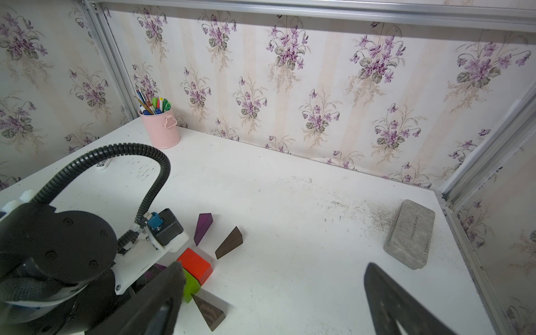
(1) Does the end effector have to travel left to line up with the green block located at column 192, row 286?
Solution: yes
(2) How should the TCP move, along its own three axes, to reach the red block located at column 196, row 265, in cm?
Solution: 13.8 centimeters left / 21.9 centimeters down / 16.9 centimeters forward
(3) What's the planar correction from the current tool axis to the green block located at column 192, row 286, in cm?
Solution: 13.5 centimeters left / 23.0 centimeters down
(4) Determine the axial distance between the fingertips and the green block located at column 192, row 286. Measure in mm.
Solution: 140 millimeters
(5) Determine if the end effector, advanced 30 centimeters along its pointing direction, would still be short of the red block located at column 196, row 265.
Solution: no
